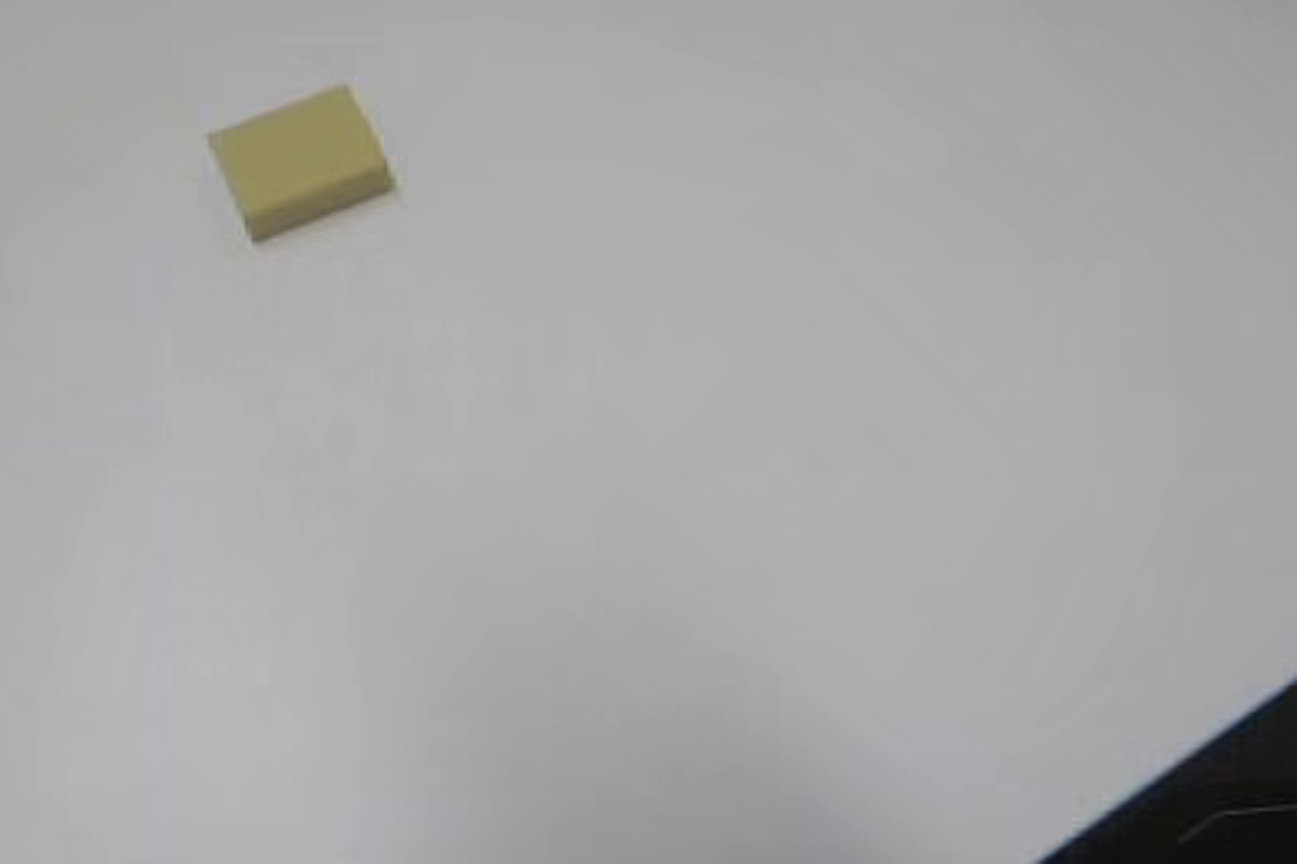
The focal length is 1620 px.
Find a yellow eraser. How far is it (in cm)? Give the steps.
Location: (306, 160)
Opposite edges: (231, 189), (373, 134)
Size in the image = sqrt((373 - 231)^2 + (189 - 134)^2) = 152 px
Physical size ≈ 3.1 cm
Distance = focal length * physical size / size in the image = 1620 * 3.1 / 152 = 33.0 cm
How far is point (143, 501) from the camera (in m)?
0.325
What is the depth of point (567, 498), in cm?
32.5
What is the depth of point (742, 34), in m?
0.355
